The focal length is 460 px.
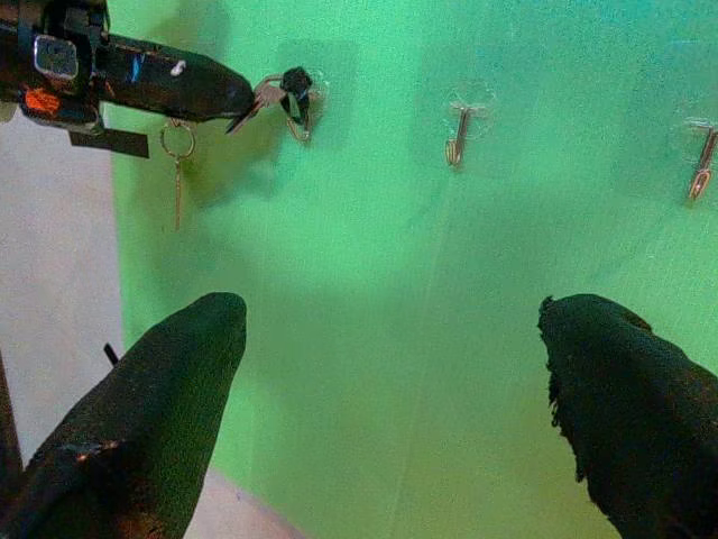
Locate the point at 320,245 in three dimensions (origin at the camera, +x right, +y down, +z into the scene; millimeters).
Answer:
(-22, -11, 257)

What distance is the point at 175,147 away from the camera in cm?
30.3

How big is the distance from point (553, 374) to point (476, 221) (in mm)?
116

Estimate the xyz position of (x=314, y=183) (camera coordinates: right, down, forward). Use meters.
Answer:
(-0.024, -0.045, 0.250)

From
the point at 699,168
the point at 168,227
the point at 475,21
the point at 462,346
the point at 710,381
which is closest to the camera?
the point at 710,381

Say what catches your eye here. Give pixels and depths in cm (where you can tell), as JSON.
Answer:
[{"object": "keys", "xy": [286, 97], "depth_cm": 22.7}, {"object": "thin key", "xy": [176, 168], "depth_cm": 30.9}, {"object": "clear wall hook", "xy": [304, 135]}]

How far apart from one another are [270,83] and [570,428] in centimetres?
20.4

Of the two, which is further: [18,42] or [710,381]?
[18,42]

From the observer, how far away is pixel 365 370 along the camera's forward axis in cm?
26.2

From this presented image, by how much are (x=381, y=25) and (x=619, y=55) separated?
102mm

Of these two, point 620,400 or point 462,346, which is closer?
point 620,400

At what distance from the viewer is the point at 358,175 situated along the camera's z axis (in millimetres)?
234

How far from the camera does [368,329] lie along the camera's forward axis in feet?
0.831

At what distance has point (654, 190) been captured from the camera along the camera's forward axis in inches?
6.50

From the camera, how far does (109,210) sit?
37.9cm

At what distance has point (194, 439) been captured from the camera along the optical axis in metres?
0.073

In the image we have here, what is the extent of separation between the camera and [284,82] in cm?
22.4

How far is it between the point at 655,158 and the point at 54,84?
0.775ft
